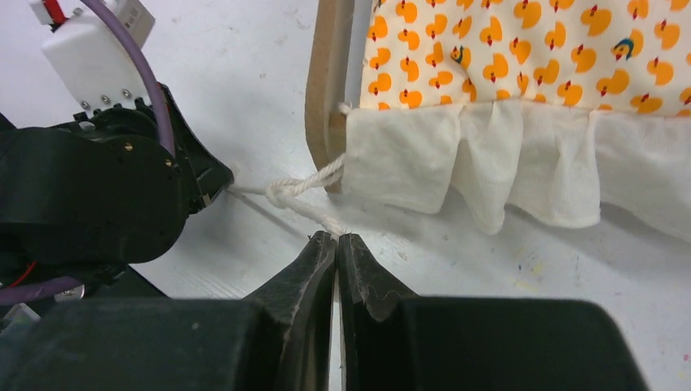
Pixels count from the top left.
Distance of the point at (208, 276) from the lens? Estimated at 0.339m.
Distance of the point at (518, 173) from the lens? Estimated at 0.228m.
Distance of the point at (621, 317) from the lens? Estimated at 0.308m.
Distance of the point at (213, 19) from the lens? Estimated at 0.415m.
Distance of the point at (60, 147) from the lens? Estimated at 0.126m.
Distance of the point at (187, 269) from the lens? Estimated at 0.342m.
